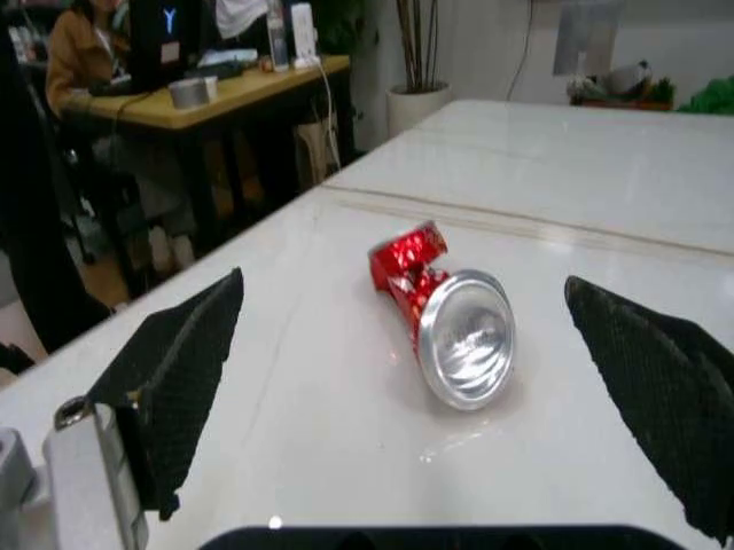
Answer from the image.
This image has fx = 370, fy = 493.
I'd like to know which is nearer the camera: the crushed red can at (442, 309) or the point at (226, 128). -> The crushed red can at (442, 309)
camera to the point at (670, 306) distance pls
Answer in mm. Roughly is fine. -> Approximately 240mm
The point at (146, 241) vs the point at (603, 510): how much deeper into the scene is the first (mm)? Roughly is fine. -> Approximately 1775mm
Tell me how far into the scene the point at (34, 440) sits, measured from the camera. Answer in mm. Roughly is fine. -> Approximately 220mm
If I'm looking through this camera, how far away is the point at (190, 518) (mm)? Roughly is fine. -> Approximately 174mm
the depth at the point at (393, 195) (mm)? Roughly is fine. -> Approximately 412mm
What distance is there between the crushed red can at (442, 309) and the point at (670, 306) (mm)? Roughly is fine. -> Approximately 169mm
